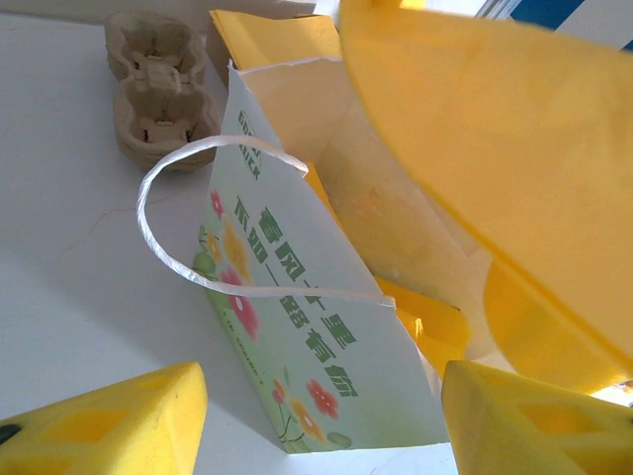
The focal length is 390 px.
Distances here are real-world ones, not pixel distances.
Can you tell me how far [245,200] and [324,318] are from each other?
0.09 metres

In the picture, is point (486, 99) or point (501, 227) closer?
point (501, 227)

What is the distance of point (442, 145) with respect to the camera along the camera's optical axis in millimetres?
122

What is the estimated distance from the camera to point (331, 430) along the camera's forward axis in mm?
259

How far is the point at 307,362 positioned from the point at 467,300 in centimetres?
12.7

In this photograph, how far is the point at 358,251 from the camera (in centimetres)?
36.8

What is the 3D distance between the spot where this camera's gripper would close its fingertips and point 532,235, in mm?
70

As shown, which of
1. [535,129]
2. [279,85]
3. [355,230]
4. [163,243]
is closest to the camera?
[535,129]

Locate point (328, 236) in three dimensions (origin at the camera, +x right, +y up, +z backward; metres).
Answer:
(0.005, 0.000, -0.178)

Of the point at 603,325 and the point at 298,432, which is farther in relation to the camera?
the point at 298,432

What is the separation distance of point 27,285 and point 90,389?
111mm

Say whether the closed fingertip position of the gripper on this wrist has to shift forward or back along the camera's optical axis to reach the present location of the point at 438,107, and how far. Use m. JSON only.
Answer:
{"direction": "forward", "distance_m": 0.034}

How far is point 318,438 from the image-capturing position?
0.930ft

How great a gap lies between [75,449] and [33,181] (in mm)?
424

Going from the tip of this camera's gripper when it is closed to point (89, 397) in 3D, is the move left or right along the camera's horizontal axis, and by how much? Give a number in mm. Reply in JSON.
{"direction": "left", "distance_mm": 45}

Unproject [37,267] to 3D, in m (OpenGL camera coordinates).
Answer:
(-0.257, -0.028, -0.354)

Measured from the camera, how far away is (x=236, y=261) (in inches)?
11.24

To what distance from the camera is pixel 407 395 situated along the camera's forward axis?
173mm

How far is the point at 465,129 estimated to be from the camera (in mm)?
125

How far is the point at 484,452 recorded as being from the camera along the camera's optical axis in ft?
0.24

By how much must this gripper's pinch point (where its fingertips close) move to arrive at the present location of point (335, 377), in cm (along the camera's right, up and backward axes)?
(0.9, -4.6, -12.9)

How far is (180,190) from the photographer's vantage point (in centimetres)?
44.8

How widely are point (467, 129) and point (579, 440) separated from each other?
9.4cm

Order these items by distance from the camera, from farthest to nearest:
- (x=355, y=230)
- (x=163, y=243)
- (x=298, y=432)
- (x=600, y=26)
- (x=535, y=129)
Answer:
(x=600, y=26) → (x=163, y=243) → (x=355, y=230) → (x=298, y=432) → (x=535, y=129)

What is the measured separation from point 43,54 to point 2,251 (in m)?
0.27

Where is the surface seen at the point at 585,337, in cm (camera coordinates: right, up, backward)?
(6.8, -2.6, -9.8)

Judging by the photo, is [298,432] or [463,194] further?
[298,432]
